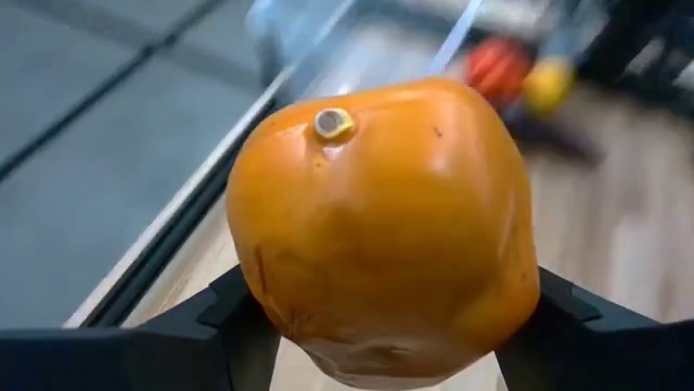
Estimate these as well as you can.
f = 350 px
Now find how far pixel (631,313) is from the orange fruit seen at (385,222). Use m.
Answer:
0.048 metres
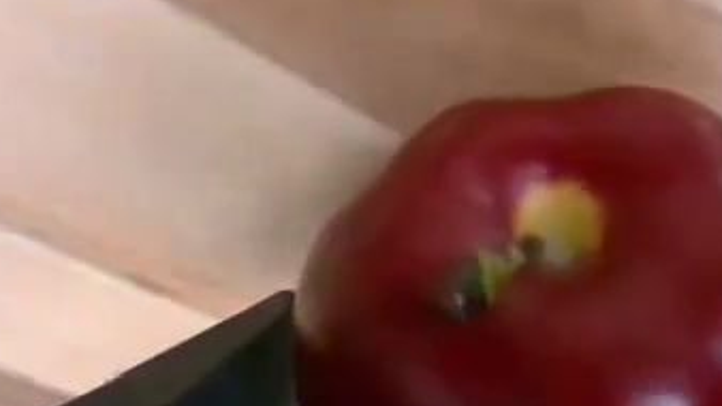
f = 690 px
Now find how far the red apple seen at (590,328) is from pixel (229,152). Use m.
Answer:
0.067 metres
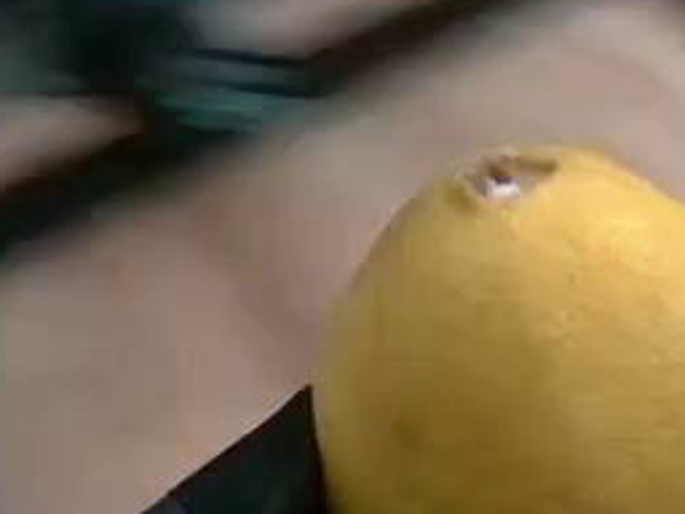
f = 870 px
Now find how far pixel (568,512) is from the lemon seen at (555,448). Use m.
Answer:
0.006 metres
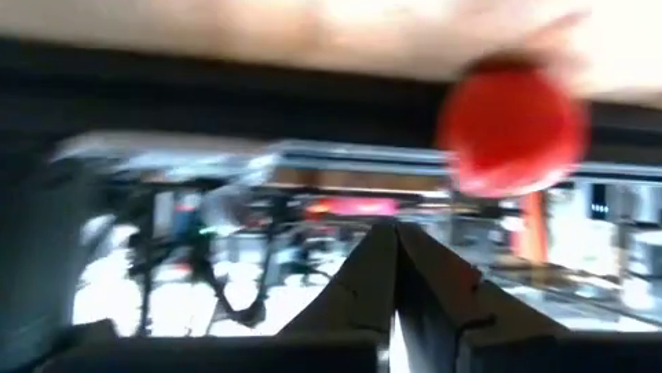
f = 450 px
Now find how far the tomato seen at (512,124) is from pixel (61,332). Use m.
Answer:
0.132 metres
